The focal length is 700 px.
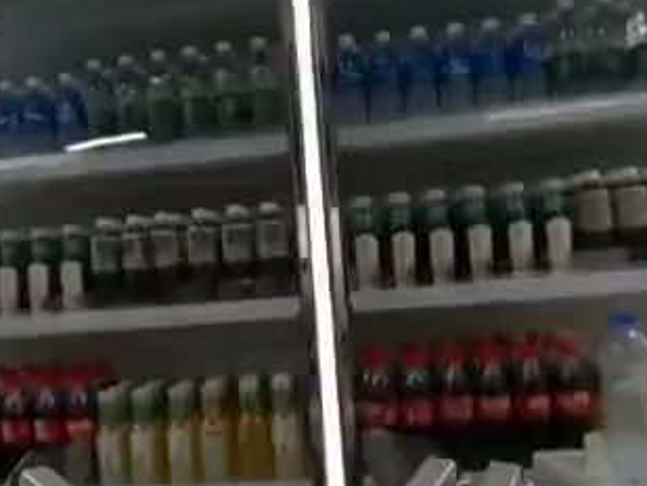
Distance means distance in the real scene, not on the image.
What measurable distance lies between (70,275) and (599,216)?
1.072 metres

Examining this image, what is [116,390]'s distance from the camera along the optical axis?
4.628 ft

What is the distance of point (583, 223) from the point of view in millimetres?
1444

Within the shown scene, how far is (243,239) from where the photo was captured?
1448 mm

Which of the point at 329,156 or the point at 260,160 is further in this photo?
the point at 260,160

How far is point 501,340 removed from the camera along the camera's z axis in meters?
1.517

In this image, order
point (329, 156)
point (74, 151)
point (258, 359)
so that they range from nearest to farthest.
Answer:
point (329, 156), point (74, 151), point (258, 359)

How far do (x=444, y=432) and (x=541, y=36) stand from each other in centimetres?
82.5

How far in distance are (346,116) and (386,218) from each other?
0.791 feet

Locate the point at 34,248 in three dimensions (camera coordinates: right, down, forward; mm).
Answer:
(-633, 9, 1451)

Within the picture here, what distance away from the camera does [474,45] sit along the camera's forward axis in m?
1.532

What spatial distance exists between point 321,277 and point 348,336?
11.8 cm

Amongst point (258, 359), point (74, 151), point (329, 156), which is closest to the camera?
point (329, 156)

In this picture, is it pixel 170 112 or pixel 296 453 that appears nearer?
pixel 296 453

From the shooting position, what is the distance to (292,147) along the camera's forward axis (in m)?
1.338

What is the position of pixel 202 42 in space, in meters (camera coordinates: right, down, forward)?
(-0.310, -0.499, 1.764)

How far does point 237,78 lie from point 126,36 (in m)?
0.396

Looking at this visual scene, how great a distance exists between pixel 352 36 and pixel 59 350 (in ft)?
3.377

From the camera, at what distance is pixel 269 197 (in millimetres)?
1723

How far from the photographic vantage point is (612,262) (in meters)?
1.467

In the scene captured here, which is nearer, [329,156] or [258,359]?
[329,156]

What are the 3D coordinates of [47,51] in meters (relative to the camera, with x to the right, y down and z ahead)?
(-0.715, -0.496, 1.749)

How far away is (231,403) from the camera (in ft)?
4.547
